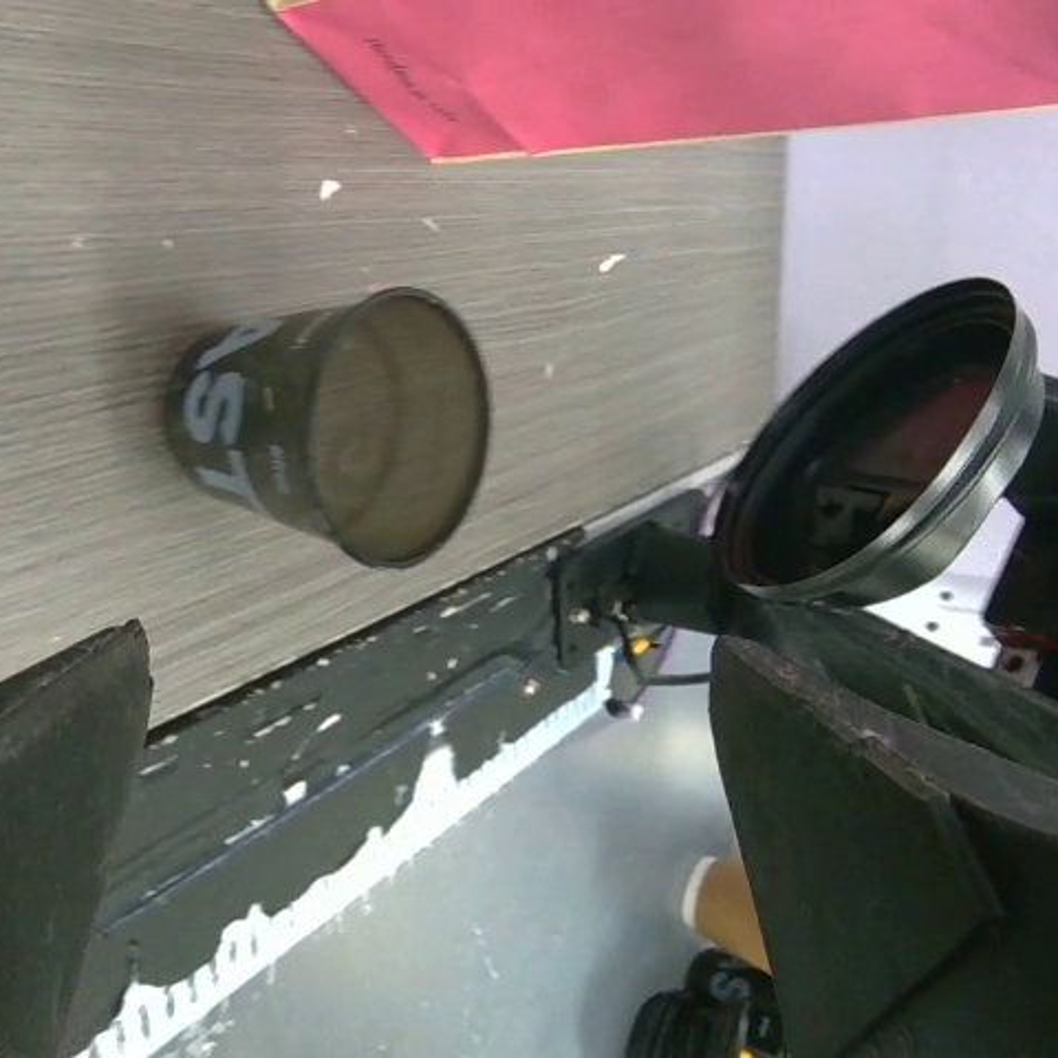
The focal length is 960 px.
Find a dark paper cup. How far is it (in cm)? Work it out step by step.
Location: (303, 439)
Edges: (284, 523), (389, 290)
Apparent span = √((389 − 284)² + (523 − 290)²) = 256 px
True span ≈ 7.8 cm
Distance from the camera = focal length × true span / apparent span = 960 × 7.8 / 256 = 29.2 cm
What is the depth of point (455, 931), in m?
0.534
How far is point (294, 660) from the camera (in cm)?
41.4
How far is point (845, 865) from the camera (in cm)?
9.9
